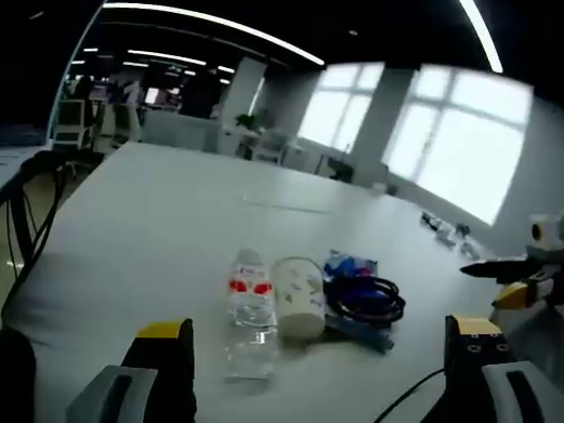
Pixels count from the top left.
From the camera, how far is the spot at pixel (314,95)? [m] approximately 4.184 meters
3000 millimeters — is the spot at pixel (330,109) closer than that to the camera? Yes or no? no
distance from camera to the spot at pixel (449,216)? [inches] approximately 78.9 inches
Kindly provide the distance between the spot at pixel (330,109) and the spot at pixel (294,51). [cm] approximately 146.3 centimeters
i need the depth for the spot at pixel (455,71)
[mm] approximately 1875 millimeters
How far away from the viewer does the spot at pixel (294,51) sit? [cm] approximately 368.4 centimeters
